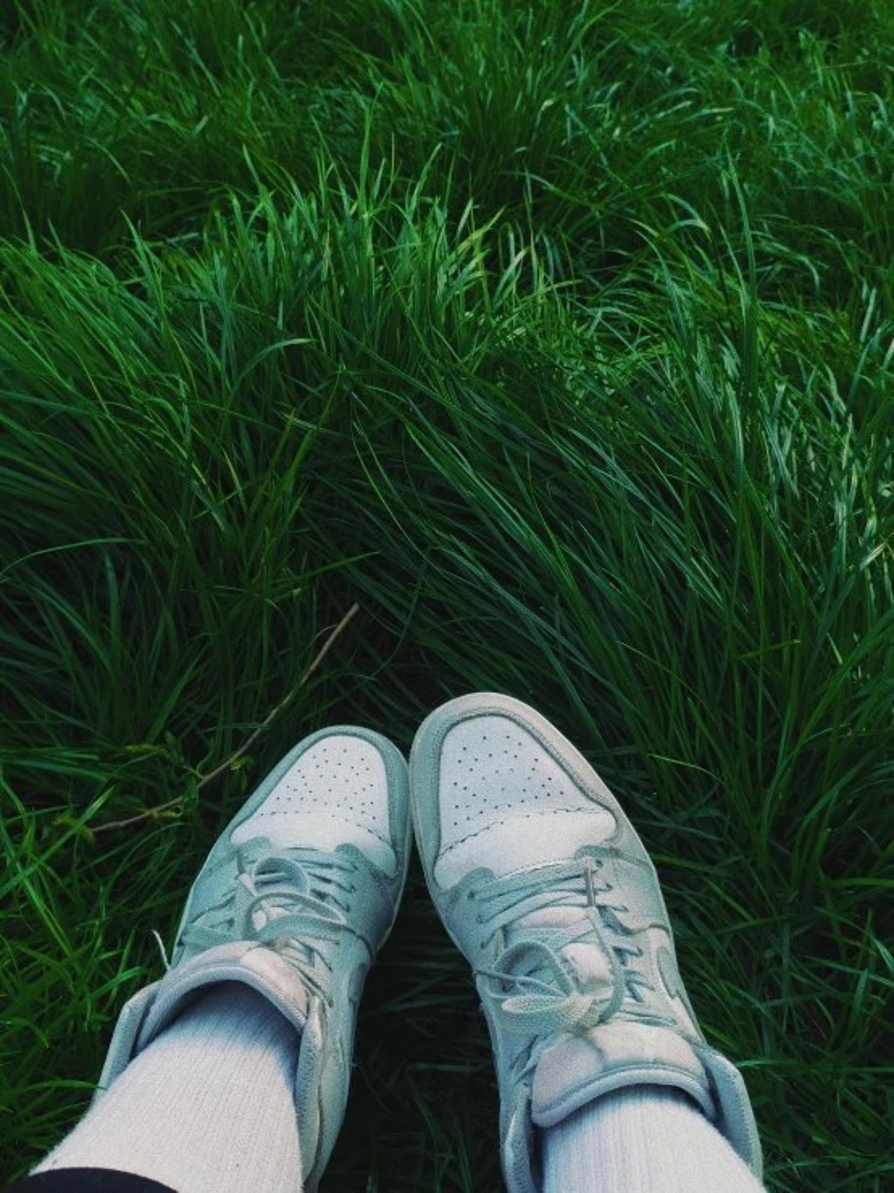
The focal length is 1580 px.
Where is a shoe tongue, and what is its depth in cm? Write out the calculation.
Position in the image: (614, 1067)
Edge pixels: (533, 1082), (696, 1056)
Size in the image = √((696 − 533)² + (1082 − 1056)²) = 165 px
Real size ≈ 8.0 cm
Distance = focal length × real size / size in the image = 1580 × 8.0 / 165 = 76.6 cm
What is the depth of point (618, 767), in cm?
89.5
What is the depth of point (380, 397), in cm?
91.8
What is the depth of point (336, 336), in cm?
94.4
